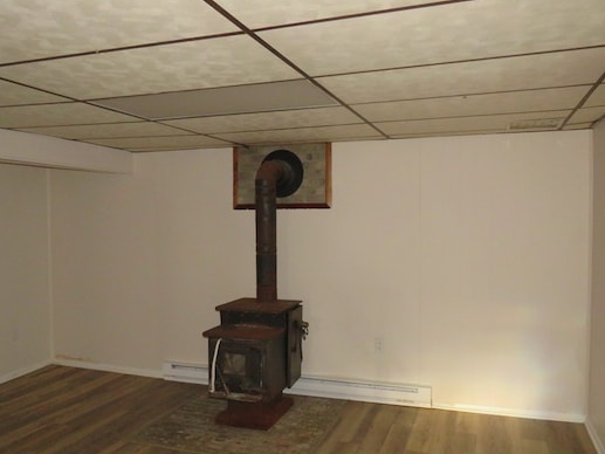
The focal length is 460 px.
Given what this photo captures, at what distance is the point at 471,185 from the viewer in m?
3.74

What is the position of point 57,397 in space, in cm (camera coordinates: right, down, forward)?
(-224, 156, 422)

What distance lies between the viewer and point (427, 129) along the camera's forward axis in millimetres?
3430

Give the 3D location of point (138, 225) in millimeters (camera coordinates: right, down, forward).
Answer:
(-1689, -16, 4772)

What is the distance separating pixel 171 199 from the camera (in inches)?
183

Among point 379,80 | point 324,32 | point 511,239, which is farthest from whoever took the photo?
point 511,239

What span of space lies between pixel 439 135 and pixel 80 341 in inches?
169

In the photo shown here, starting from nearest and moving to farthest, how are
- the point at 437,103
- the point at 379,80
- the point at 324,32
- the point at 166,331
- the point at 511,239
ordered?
the point at 324,32
the point at 379,80
the point at 437,103
the point at 511,239
the point at 166,331

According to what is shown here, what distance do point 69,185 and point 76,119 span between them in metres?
2.23

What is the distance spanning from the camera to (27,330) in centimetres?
491

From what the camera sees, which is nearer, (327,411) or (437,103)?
(437,103)

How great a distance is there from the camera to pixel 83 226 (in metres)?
5.00

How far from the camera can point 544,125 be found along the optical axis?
333 cm

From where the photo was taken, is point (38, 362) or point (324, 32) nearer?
point (324, 32)

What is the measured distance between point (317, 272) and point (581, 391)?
2.30 meters

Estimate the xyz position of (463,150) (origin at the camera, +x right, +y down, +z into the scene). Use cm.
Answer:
(132, -63, 376)

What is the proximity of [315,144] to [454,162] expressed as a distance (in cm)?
120

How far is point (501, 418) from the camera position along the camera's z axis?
3630mm

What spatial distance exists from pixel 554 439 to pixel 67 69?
150 inches

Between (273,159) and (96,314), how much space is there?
2638 mm

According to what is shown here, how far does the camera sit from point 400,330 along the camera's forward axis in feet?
12.9

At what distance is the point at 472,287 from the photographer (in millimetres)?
3750

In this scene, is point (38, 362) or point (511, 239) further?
point (38, 362)
